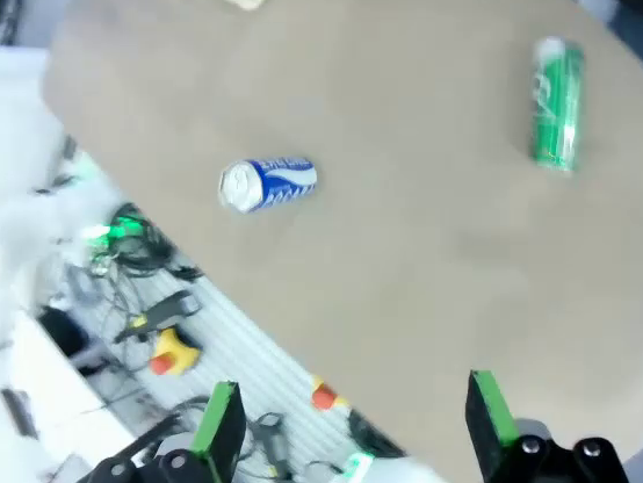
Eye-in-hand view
1. Is the point at (573, 331) more than 20 cm from where the picture was taken?
yep
2. Which is the closer of the two, the point at (375, 340) or the point at (551, 288)?
the point at (551, 288)
3. Can you tell if the point at (330, 5) is more than 60 cm away from the camera?
nope
